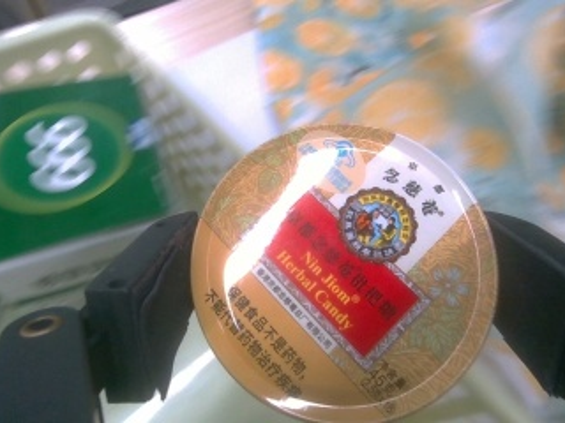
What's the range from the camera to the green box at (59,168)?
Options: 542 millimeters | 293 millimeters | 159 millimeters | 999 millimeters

159 millimeters

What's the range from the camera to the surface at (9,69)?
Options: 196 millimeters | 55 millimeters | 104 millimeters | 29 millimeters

196 millimeters

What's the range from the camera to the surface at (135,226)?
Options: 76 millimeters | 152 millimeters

152 millimeters

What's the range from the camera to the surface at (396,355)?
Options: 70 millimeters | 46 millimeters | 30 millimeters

70 millimeters

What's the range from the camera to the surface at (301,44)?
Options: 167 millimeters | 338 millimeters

338 millimeters

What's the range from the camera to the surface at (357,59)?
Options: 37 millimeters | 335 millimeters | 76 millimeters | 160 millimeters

335 millimeters

